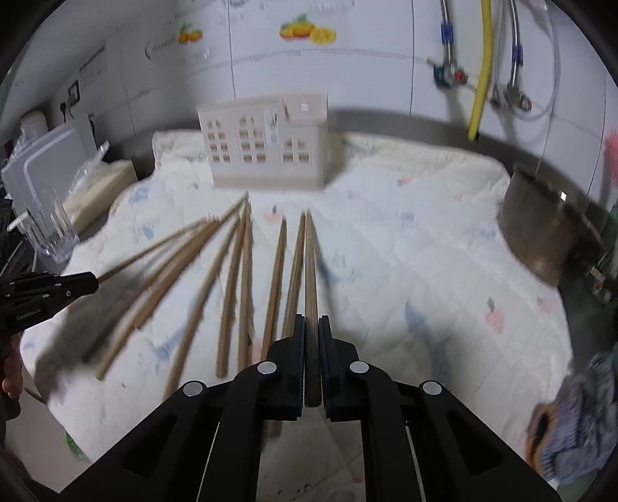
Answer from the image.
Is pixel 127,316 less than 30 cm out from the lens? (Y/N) Y
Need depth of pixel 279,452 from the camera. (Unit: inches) 4.2
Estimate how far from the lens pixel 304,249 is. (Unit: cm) 23.9
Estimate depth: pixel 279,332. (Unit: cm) 17.4
